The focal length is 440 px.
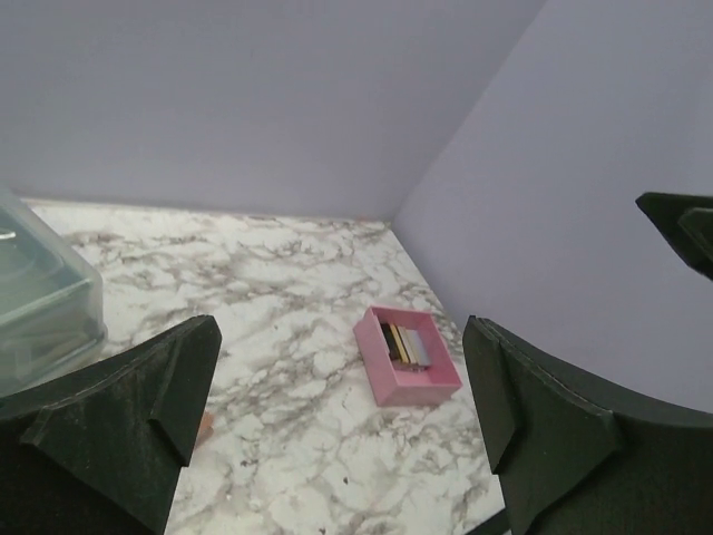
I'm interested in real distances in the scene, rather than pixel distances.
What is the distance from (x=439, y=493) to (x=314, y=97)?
0.713 meters

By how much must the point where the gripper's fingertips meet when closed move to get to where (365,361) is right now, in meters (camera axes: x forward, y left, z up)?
(0.655, -0.017, -0.144)

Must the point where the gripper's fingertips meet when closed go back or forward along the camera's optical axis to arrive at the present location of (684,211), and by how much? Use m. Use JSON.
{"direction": "forward", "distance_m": 0.209}

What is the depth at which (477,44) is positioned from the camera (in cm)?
86.6

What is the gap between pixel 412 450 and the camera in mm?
729

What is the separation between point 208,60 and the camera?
0.657 metres

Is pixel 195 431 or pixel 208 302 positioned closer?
pixel 195 431

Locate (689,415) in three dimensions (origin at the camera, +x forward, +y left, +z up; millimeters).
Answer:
(68, -52, -22)

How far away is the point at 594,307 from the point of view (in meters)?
0.820

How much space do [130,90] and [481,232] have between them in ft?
2.424

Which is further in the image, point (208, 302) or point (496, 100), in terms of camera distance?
point (496, 100)

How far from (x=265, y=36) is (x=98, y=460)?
2.346 feet

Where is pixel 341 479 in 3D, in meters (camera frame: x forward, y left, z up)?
(0.633, 0.027, -0.301)

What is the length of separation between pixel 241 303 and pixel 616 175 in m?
0.709

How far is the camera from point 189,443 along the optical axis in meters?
0.128

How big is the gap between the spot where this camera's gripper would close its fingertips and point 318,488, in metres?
0.541

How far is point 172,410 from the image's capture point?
114 mm

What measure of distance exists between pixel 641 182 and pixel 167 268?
2.715 feet

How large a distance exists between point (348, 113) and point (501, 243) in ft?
1.422

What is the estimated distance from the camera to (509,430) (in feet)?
0.359

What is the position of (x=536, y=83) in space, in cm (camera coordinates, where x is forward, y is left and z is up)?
(88.9, -36.1, 39.0)

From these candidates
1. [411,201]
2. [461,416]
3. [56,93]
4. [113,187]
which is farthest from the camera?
[411,201]

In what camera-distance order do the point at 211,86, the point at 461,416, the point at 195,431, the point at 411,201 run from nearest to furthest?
1. the point at 195,431
2. the point at 211,86
3. the point at 461,416
4. the point at 411,201

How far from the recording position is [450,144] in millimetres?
1060

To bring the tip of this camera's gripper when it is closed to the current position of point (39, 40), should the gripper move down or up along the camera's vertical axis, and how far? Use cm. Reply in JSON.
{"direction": "up", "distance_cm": 31.2}

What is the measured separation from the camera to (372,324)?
807 mm

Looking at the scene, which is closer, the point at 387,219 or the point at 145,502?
the point at 145,502
